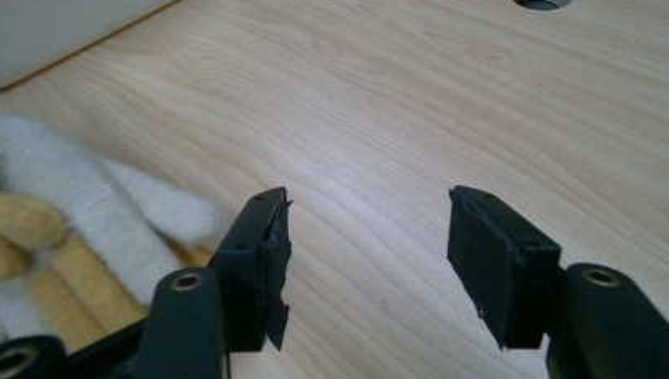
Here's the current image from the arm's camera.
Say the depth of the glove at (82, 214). 16.4 cm
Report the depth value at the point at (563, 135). 22.0 cm
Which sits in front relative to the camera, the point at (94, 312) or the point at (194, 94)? The point at (94, 312)
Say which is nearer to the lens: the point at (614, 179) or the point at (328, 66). The point at (614, 179)
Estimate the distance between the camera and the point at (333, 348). 16.6 cm
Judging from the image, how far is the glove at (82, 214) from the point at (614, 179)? 27.8 cm
